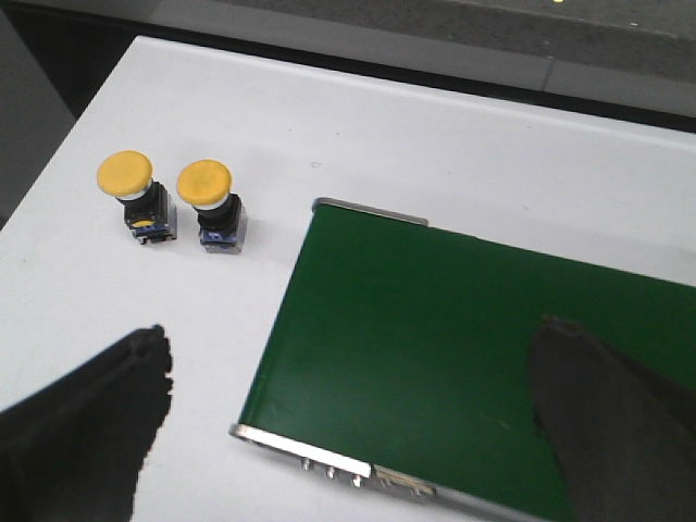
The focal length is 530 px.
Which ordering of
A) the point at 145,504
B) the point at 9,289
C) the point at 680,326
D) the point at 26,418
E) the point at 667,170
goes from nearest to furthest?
the point at 26,418 → the point at 680,326 → the point at 145,504 → the point at 9,289 → the point at 667,170

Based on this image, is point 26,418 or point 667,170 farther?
point 667,170

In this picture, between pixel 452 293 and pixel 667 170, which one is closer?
pixel 452 293

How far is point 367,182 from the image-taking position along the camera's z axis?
0.455 m

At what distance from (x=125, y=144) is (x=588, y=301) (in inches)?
15.78

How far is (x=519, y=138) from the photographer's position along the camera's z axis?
0.475 metres

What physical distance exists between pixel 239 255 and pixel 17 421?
1.175ft

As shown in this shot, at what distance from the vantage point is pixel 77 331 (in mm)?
394

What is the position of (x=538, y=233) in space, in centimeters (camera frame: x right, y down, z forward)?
(15.0, -0.3, 42.3)

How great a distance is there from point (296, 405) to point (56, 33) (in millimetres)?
526

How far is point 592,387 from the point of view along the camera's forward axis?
3.41 inches

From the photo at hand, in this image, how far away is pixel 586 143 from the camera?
0.470m

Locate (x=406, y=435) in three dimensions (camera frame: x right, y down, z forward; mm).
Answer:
(31, 107, 288)

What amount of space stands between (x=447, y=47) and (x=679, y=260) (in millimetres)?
256

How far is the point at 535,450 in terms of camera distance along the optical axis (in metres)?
0.282

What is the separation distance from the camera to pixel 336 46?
0.510m

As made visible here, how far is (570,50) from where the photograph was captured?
0.436 meters

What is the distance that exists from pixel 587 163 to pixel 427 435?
0.289 meters

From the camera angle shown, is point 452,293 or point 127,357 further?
point 452,293

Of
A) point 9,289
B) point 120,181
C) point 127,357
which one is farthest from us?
point 9,289

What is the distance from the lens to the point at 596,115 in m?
0.491

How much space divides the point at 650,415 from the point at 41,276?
17.44 inches

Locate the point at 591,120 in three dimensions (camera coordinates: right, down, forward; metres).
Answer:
(0.218, -0.105, 0.483)
